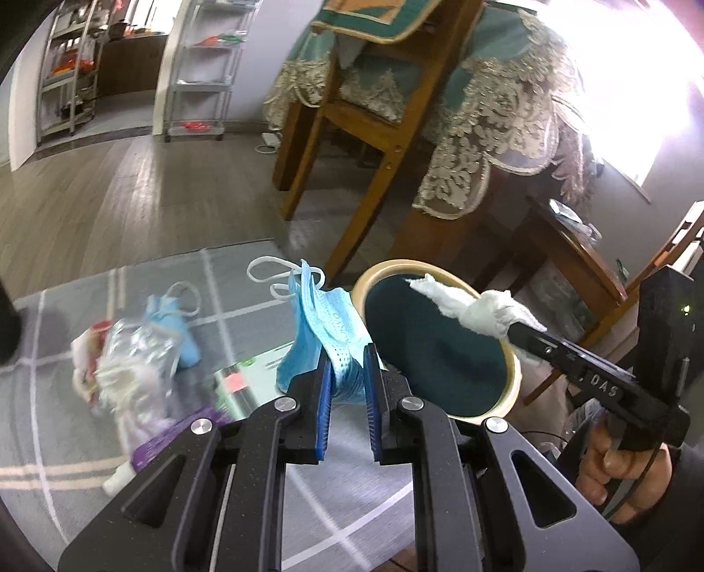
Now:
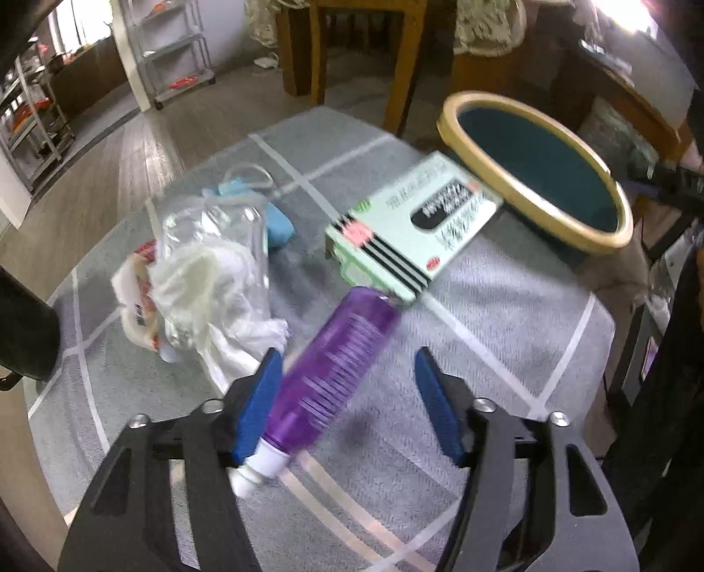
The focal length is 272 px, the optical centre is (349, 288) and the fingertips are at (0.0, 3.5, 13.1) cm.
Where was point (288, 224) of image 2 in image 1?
[197, 353]
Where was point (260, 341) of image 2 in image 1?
[155, 428]
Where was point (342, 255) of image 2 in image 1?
[220, 393]
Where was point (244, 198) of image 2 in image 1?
[169, 331]
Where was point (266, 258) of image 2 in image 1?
[172, 378]
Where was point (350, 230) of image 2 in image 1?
[230, 378]
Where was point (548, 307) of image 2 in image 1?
[376, 470]
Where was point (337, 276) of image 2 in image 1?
[215, 404]
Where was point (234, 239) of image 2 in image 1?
[153, 360]
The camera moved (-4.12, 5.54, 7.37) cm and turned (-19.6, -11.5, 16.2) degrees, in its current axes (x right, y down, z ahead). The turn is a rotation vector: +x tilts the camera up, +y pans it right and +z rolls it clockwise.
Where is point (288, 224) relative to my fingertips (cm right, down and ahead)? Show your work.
Same point in image 1: (197, 353)
Lens distortion: too large to triangulate
Estimated depth ≈ 17.8 cm
Right of the camera ≈ -4.1 cm
Down from the camera ≈ -4.3 cm
Offset = (right, down, depth) - fingertips = (-4.1, -4.3, 17.8) - (0.0, 3.5, 13.1) = (-4.1, -7.8, 4.7) cm
If I closed now, would that point be between the fingertips? no
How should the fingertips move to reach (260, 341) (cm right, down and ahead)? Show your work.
Same point in image 1: (155, 428)
Lens distortion: too large to triangulate
Estimated depth ≈ 13.6 cm
Right of the camera ≈ -4.7 cm
Down from the camera ≈ 2.8 cm
Offset = (right, down, depth) - fingertips = (-4.7, 2.8, 13.6) - (0.0, 3.5, 13.1) = (-4.7, -0.7, 0.5) cm
If I closed now, would that point be between the fingertips? maybe
